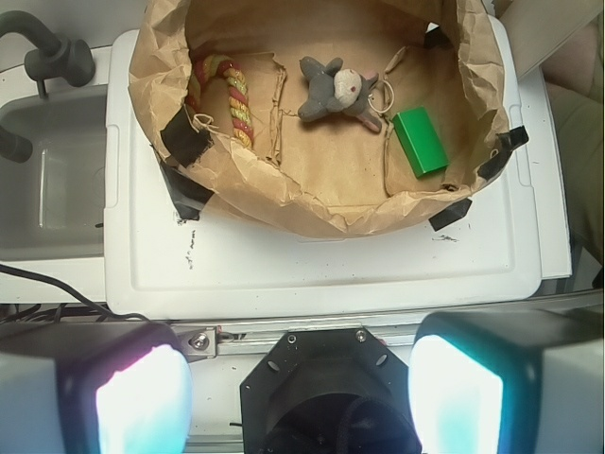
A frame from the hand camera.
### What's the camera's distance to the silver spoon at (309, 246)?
I can't answer that: there isn't a silver spoon in the photo.

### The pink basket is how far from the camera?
No pink basket in view, so I can't say.

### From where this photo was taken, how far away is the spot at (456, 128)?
About 0.282 metres

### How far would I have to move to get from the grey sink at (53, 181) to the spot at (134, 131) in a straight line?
About 0.193 metres

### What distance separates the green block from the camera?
About 0.276 metres

